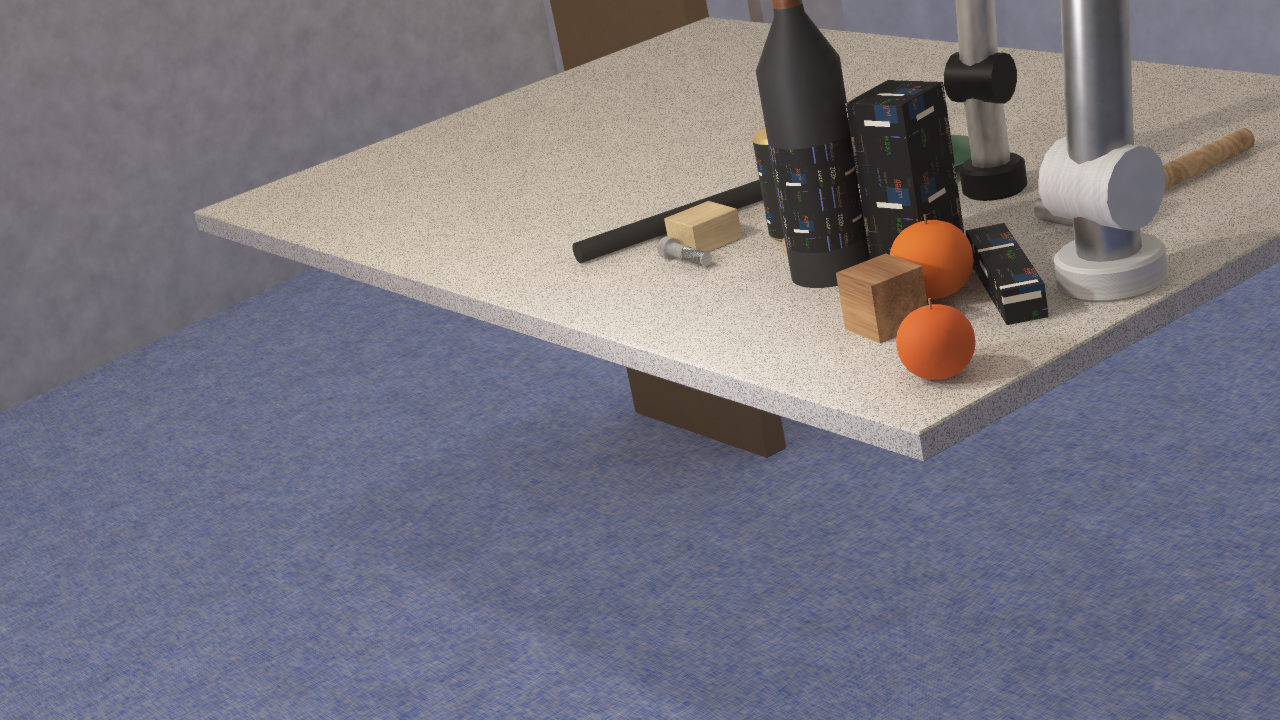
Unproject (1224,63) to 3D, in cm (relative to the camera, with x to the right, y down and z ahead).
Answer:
(127.3, -64.6, 458.0)

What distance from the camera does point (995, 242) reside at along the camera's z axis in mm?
2144

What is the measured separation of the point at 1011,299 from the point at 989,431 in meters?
1.940

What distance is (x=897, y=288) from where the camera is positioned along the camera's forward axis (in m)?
2.046

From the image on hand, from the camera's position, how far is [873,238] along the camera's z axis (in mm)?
2205

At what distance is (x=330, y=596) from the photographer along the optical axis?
3.818m

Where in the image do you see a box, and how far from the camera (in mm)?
(903, 159), 2136 mm

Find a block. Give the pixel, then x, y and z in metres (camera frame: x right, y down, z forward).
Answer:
(705, 226), at (0.074, -0.151, 2.380)

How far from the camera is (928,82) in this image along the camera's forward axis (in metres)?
2.167

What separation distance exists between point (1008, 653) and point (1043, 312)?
50.75 inches

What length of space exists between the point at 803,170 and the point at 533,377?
2.482 m

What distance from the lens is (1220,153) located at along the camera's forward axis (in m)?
2.325

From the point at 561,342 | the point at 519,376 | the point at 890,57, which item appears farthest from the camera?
the point at 519,376

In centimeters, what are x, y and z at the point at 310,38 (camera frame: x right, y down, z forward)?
(-86.6, -84.5, 552.2)

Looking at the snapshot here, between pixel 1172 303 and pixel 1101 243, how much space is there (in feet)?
0.294

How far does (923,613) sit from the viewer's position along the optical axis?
3.366m

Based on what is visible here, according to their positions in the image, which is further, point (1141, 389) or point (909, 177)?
point (1141, 389)

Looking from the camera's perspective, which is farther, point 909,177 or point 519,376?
point 519,376

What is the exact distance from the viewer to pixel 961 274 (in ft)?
6.884
